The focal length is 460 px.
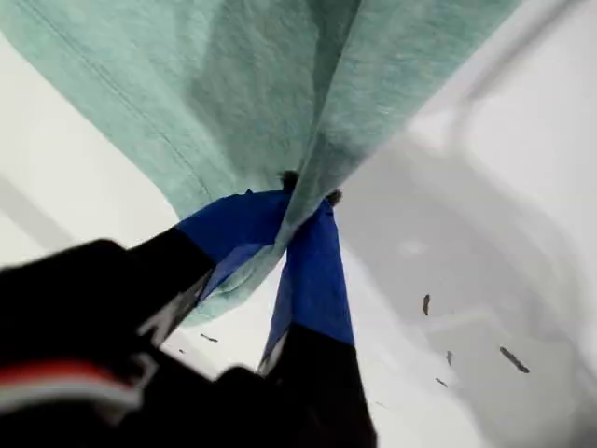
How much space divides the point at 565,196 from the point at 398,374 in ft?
0.375

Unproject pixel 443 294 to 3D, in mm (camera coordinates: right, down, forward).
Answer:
(56, 26, 173)

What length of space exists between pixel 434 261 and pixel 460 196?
0.030m

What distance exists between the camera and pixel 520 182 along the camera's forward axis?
135 millimetres

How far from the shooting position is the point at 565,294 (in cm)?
15.3

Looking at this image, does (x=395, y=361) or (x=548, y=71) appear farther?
(x=395, y=361)

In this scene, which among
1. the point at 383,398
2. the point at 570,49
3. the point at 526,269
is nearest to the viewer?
the point at 570,49

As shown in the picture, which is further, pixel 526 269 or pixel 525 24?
pixel 526 269

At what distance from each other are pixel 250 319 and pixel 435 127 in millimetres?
138

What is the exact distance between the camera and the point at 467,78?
124mm

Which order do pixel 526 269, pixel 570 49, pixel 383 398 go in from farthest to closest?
pixel 383 398 > pixel 526 269 > pixel 570 49

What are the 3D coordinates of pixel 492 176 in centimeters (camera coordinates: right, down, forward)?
(5.9, -1.4, 13.7)

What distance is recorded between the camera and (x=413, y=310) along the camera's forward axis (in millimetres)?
183

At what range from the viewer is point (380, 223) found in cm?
16.3

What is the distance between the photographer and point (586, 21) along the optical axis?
10.6cm

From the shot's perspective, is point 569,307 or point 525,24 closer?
point 525,24

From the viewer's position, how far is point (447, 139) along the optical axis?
0.135m

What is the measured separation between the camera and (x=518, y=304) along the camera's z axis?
6.41 inches

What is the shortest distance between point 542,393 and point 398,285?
74 mm

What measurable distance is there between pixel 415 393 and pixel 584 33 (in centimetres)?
16.4

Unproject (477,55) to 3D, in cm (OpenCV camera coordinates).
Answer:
(4.7, -4.4, 11.9)

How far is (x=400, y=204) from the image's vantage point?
15.5 cm
